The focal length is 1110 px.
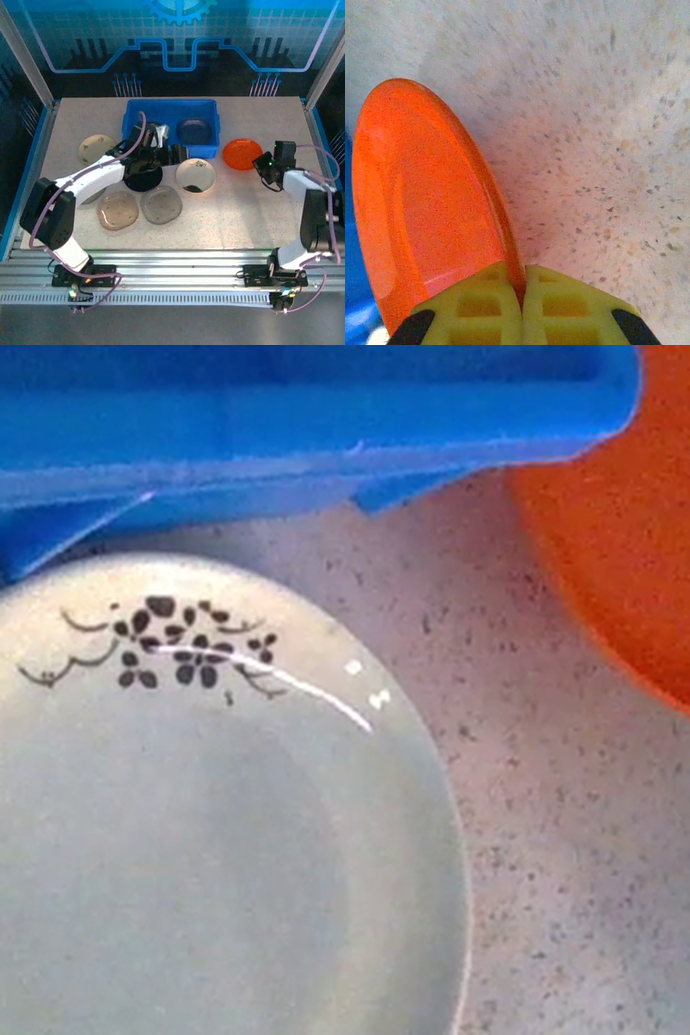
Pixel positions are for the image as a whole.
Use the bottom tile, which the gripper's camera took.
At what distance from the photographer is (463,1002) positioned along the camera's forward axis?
0.967 feet

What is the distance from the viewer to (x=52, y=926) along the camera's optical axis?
232mm

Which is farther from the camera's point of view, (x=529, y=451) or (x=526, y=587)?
(x=526, y=587)

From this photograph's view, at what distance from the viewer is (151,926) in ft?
0.805

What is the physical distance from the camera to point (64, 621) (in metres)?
0.235

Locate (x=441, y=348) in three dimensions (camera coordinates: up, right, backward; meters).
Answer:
(0.076, 0.022, -0.249)

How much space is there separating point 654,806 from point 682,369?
14.7cm

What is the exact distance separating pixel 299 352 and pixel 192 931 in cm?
14.5

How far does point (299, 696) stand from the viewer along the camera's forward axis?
0.896 feet

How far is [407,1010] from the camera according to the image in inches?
10.75

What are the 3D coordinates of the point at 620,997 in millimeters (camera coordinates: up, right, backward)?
(-94, 84, -333)

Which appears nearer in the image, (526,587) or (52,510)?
(52,510)

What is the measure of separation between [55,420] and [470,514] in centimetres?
20.3

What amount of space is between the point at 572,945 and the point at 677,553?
0.128 m

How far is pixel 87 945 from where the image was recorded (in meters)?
0.235

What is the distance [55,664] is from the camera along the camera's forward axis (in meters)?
0.237

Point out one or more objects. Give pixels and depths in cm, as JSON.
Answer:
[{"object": "cream plate", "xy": [135, 883], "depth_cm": 24.5}]

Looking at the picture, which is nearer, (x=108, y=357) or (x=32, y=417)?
(x=32, y=417)
